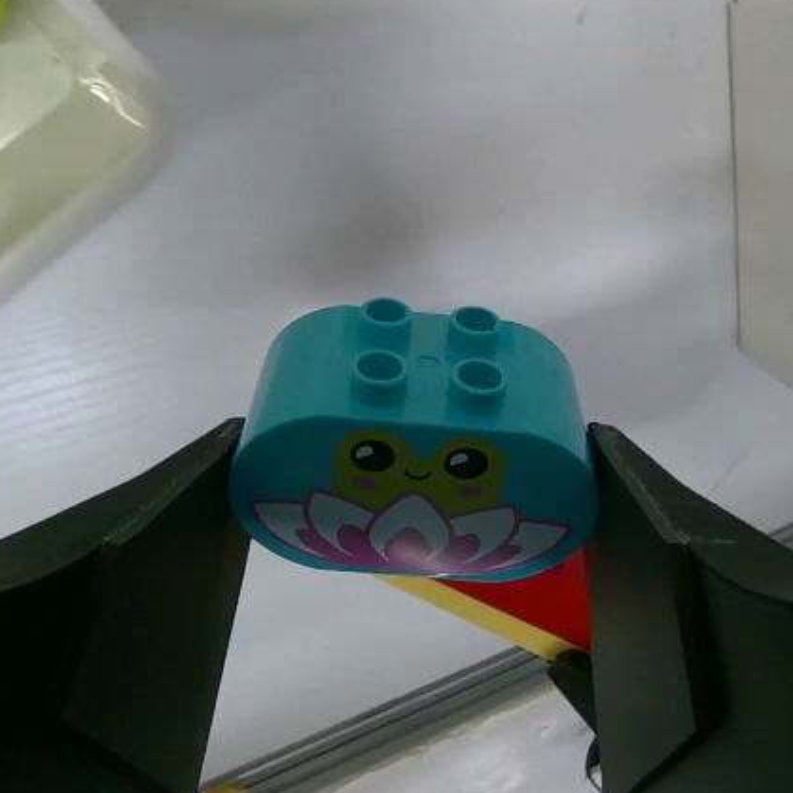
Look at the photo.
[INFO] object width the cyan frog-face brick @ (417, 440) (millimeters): 56
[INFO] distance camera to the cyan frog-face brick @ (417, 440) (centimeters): 11.4
